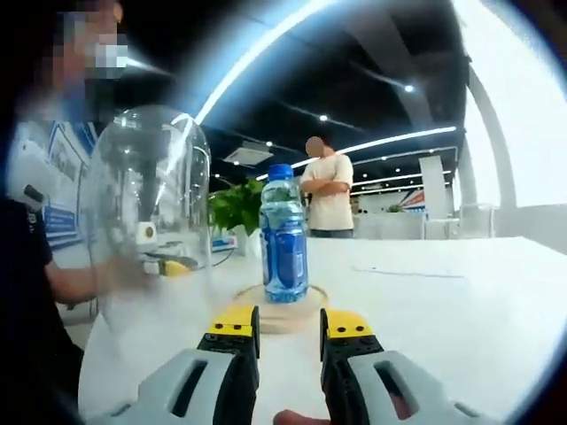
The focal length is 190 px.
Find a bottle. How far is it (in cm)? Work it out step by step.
Position in the image: (282, 217)
Opposite edges: (261, 235), (305, 232)
Size in the image = sqrt((305 - 261)**2 + (235 - 232)**2) = 44 px
Physical size ~ 6.4 cm
Distance = focal length * physical size / size in the image = 190 * 6.4 / 44 = 27.6 cm
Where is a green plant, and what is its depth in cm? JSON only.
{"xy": [235, 205], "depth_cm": 65.9}
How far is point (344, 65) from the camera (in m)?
1.80
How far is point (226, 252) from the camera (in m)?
0.83
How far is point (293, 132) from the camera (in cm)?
351.3
